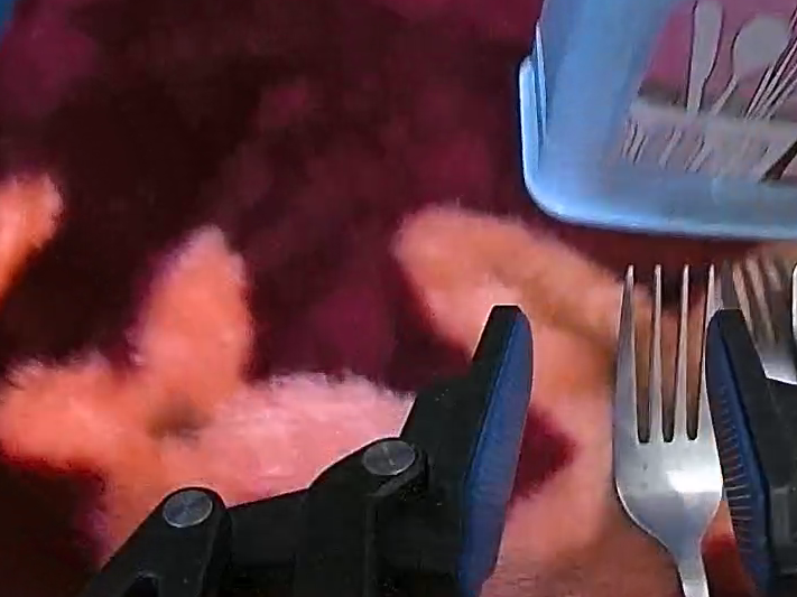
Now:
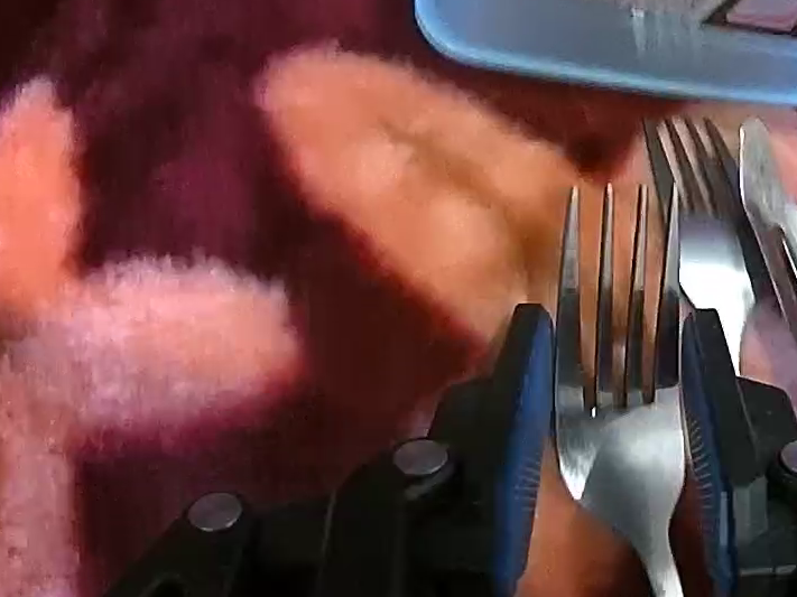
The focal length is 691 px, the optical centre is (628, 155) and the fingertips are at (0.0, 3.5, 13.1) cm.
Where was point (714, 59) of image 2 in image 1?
[779, 206]
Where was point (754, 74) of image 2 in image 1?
out of view
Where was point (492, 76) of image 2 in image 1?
[588, 230]
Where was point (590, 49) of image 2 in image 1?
[671, 205]
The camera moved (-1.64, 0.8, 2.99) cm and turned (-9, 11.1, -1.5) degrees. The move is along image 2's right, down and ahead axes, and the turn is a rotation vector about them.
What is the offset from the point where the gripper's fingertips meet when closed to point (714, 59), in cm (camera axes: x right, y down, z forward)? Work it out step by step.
Same point in image 1: (779, 206)
Lens distortion: small
With the camera's turn undone = (779, 206) rotated by (9, -11.1, 1.5) degrees = (643, 99)
Disparity in x = 643 − 714 = -71 px
Pixels from centre = 643 − 628 = 15 px
Depth = (focal length × move right − pixels from centre × move ahead) ÷ disparity = (691 × (-1.64) − 15 × 2.99) ÷ (-71) = (-1133.24 − 44.85) ÷ (-71) = -1178.09 ÷ (-71) = 16.6 cm
Right of the camera = (x − centre x) × depth ÷ focal length = (714 − 628) × 16.6 ÷ 691 = 2.1 cm
Down from the camera = (y − centre y) × depth ÷ focal length = (59 − 155) × 16.6 ÷ 691 = -2.3 cm
From the fingertips = (right, down, depth) − fingertips = (2.1, -2.3, 16.6) − (0.0, 3.5, 13.1) = (2.1, -5.8, 3.5) cm
Between the fingers? no
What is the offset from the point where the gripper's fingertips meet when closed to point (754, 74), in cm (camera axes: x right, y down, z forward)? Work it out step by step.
Same point in image 1: out of view, so can't triangulate
Estimated depth ≈ 17.3 cm
Right of the camera = (x − centre x) × depth ÷ focal length = (754 − 628) × 17.3 ÷ 691 = 3.2 cm
Down from the camera = (y − centre y) × depth ÷ focal length = (74 − 155) × 17.3 ÷ 691 = -2.0 cm
From the fingertips = (right, down, depth) − fingertips = (3.2, -2.0, 17.3) − (0.0, 3.5, 13.1) = (3.2, -5.5, 4.2) cm
Between the fingers? no
